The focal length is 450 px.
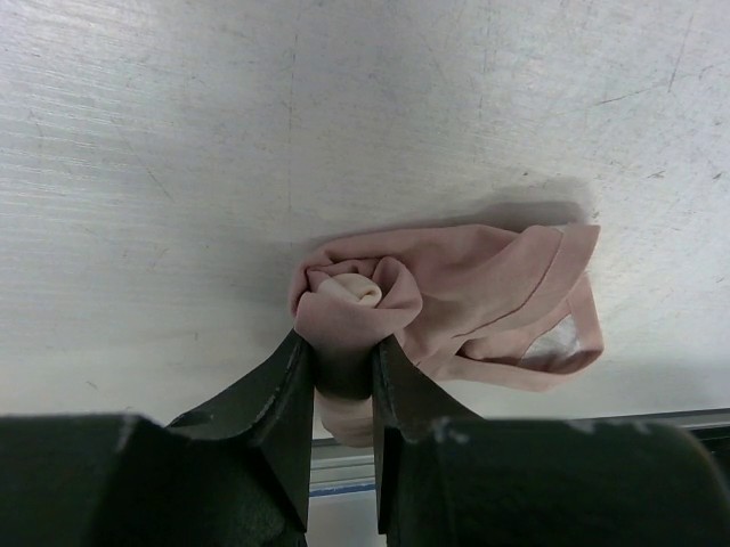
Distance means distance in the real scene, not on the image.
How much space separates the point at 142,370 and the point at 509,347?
142mm

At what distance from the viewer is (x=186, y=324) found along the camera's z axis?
0.491ft

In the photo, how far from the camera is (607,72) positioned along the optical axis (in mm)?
106

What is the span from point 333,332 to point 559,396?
200mm

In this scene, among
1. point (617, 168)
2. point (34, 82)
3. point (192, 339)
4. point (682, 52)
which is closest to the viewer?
point (34, 82)

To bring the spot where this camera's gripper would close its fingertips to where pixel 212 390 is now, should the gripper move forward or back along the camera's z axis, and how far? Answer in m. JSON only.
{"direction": "forward", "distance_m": 0.037}

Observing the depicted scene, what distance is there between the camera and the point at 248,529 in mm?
69

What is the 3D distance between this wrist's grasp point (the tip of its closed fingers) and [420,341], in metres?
0.03

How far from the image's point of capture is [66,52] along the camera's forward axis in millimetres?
82

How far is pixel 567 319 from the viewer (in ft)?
0.58

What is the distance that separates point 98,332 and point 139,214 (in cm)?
5.5

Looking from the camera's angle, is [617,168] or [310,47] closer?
[310,47]

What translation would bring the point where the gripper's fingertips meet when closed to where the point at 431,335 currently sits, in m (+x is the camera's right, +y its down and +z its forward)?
(0.030, 0.003, 0.011)

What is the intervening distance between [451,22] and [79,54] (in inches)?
2.83

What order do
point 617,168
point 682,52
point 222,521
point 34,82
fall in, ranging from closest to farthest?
point 222,521 → point 34,82 → point 682,52 → point 617,168

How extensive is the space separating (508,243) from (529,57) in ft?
0.18

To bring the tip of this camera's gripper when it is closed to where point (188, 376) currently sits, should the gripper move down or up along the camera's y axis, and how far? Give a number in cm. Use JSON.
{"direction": "down", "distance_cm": 2.1}

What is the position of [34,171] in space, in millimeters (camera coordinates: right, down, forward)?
(-73, -24, 98)

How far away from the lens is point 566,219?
145 mm

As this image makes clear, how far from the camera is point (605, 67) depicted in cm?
10.5

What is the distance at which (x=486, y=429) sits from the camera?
0.03 meters

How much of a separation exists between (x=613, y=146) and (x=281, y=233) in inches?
3.79

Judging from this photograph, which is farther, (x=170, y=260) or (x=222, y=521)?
(x=170, y=260)

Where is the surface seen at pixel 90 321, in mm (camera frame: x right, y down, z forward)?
(-85, 14, 140)

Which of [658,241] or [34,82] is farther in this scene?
[658,241]

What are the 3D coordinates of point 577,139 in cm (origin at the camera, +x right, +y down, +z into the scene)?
(5.8, -3.8, 12.0)

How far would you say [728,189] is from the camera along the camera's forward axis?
149mm
